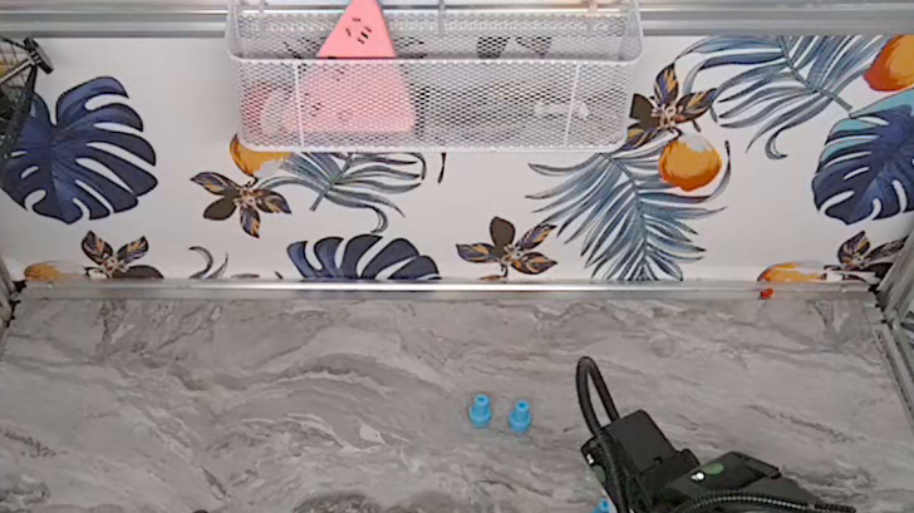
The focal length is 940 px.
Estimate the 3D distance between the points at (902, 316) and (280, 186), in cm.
84.7
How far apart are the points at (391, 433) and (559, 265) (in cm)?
35.7
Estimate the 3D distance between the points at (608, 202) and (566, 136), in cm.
26.9
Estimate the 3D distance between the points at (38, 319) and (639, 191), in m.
0.785
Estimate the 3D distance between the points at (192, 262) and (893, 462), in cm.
90.3
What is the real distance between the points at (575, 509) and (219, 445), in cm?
41.2
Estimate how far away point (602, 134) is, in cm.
93.6
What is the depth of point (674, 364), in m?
1.173
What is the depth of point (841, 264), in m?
1.271
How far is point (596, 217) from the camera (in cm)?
119.7
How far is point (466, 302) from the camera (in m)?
1.235
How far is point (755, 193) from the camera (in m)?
1.161
